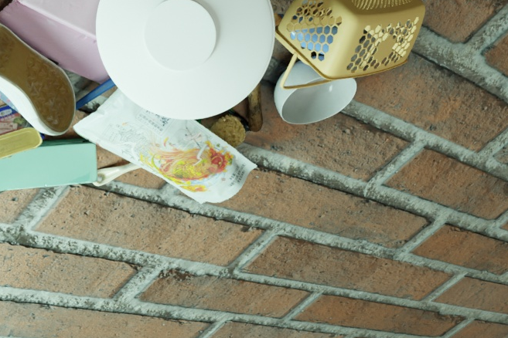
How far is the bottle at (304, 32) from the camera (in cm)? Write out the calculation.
Opposite edges: (276, 24), (341, 24)
True size across the line of sight ~ 9.9 cm
Apparent size = 341 - 276 = 65 px
Focal length ~ 710 px
Depth = focal length * true size / apparent size = 710 * 9.9 / 65 = 108.1 cm
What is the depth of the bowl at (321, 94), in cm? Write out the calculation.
Opposite edges: (277, 80), (346, 106)
True size across the line of sight ~ 12.0 cm
Apparent size = sqrt((346 - 277)**2 + (106 - 80)**2) = 74 px
Depth = focal length * true size / apparent size = 710 * 12.0 / 74 = 115.1 cm
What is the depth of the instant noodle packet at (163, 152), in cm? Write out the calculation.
Opposite edges: (74, 125), (239, 189)
True size across the line of sight ~ 27.7 cm
Apparent size = sqrt((239 - 74)**2 + (189 - 125)**2) = 177 px
Depth = focal length * true size / apparent size = 710 * 27.7 / 177 = 111.1 cm
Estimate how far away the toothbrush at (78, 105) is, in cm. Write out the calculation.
Opposite edges: (46, 139), (111, 79)
True size across the line of sight ~ 13.3 cm
Apparent size = sqrt((111 - 46)**2 + (139 - 79)**2) = 88 px
Depth = focal length * true size / apparent size = 710 * 13.3 / 88 = 107.3 cm
